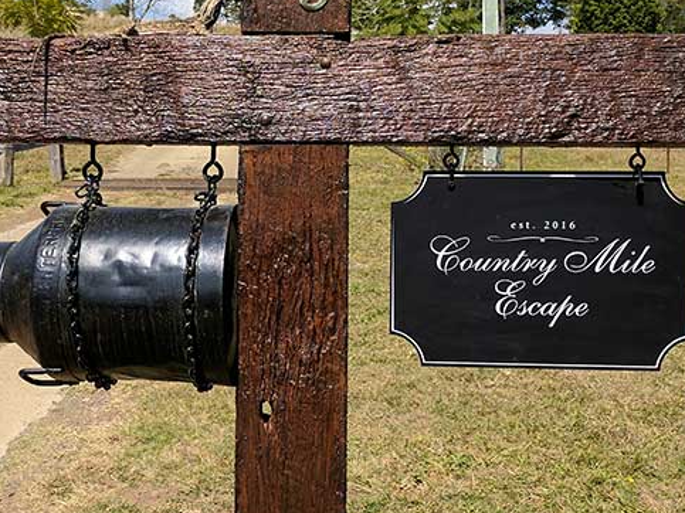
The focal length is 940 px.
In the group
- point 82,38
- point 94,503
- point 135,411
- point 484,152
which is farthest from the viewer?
point 484,152

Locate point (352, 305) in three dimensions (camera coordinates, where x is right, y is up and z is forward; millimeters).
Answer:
(68, -383, 7598)

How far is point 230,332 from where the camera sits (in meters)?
2.19

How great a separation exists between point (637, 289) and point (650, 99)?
45cm

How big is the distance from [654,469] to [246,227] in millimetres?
3350

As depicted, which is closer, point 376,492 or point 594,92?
point 594,92

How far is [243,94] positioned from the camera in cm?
206

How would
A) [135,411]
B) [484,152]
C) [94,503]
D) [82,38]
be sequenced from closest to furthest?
1. [82,38]
2. [94,503]
3. [135,411]
4. [484,152]

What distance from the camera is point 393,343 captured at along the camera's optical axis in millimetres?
6857

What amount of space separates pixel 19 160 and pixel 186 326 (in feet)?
48.1

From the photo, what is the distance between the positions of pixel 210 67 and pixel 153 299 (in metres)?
0.55

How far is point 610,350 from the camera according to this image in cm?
228

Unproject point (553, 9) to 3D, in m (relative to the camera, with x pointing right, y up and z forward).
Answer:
(13.33, 15.77, 60.64)

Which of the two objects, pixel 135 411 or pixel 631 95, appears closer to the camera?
pixel 631 95

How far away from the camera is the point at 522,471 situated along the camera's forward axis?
15.4 feet

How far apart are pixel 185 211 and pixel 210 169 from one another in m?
0.12

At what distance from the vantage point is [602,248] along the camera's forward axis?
2265mm

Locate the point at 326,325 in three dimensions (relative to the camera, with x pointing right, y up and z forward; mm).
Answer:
(-38, -153, 2149)

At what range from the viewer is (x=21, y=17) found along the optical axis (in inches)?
710

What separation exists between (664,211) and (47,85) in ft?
4.74

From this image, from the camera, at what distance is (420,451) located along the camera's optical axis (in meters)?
4.90

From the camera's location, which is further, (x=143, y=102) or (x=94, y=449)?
(x=94, y=449)

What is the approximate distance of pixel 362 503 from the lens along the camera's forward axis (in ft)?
14.1
